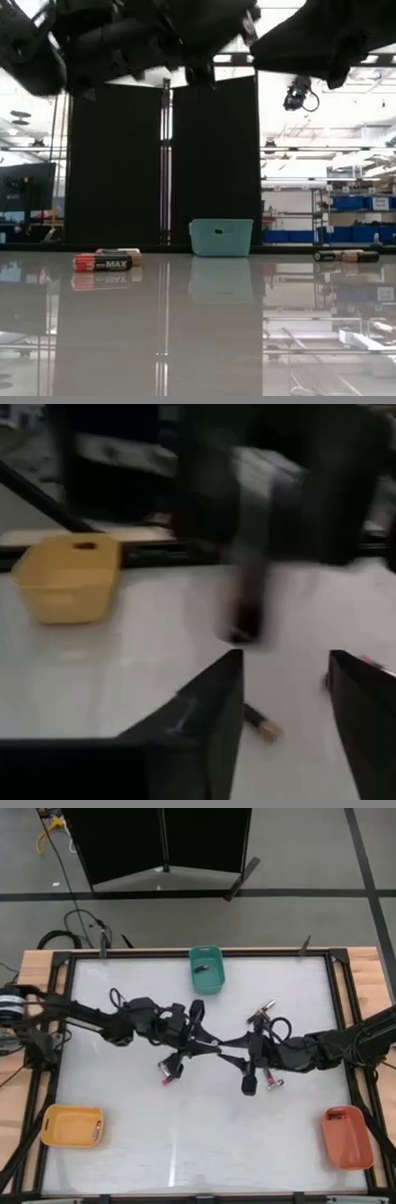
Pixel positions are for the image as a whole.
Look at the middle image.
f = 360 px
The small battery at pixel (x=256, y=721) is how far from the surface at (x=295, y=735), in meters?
0.038 meters
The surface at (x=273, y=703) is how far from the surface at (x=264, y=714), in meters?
0.017 meters
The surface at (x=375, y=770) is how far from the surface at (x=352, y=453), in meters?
0.098 meters
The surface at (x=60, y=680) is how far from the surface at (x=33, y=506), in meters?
0.282 meters
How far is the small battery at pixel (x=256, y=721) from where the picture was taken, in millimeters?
320 millimeters
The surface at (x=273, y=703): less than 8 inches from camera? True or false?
false
